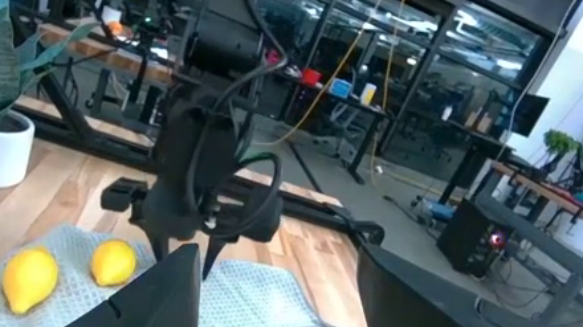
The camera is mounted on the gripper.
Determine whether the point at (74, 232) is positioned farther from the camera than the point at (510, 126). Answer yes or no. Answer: no
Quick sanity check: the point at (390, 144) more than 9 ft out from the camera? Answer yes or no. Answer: yes
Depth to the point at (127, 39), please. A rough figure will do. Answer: ~6 ft
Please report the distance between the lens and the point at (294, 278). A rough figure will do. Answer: ~2 ft
